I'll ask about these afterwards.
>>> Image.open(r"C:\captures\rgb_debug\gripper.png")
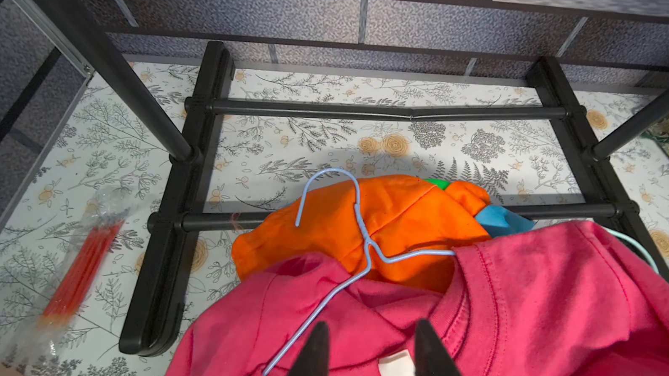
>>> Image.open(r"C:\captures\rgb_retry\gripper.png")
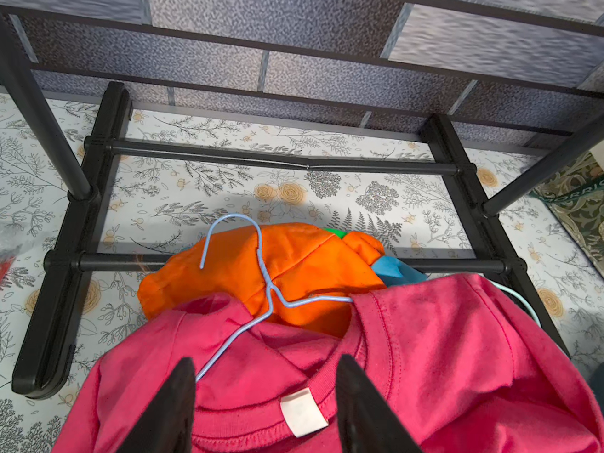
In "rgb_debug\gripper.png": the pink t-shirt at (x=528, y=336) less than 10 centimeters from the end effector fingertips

No

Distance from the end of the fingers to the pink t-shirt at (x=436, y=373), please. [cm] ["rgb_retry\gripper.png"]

21.1 centimeters

